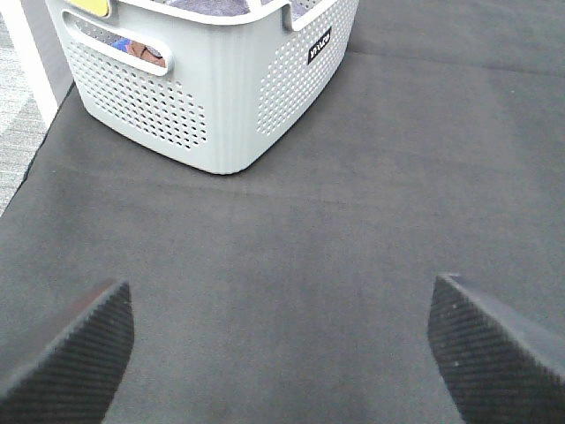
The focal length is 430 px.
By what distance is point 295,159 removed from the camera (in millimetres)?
518

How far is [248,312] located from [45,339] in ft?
1.02

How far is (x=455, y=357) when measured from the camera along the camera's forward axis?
106mm

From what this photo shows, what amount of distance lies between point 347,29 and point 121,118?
1.034 ft

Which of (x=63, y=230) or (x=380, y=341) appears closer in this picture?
(x=380, y=341)

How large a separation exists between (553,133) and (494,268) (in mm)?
271

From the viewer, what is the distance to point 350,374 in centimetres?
35.8

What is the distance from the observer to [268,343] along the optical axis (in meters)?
0.37

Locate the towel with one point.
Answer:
(213, 8)

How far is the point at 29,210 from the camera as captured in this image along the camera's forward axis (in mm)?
435

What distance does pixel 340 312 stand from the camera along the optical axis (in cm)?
39.3

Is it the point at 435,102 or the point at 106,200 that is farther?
the point at 435,102

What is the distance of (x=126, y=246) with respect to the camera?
1.371 ft

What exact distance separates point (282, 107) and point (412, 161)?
0.18m

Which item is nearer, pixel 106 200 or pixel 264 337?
pixel 264 337

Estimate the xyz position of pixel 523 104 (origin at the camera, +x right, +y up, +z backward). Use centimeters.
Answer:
(35.1, 12.7, -63.5)

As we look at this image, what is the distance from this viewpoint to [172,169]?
48.9cm

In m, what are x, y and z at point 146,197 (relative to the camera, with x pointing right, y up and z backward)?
(-0.142, -0.005, -0.459)
